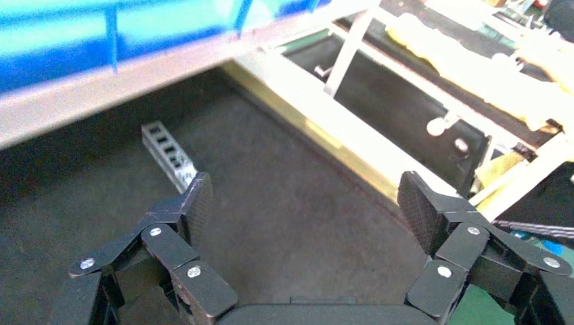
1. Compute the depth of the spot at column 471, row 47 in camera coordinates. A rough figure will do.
117 cm
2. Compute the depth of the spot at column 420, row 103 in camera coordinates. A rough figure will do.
156 cm
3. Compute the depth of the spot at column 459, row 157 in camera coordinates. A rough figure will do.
138 cm
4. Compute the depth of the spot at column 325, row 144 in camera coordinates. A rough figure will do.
52 cm
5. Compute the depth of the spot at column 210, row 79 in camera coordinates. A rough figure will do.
53 cm
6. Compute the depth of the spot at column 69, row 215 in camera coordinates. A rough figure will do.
32 cm
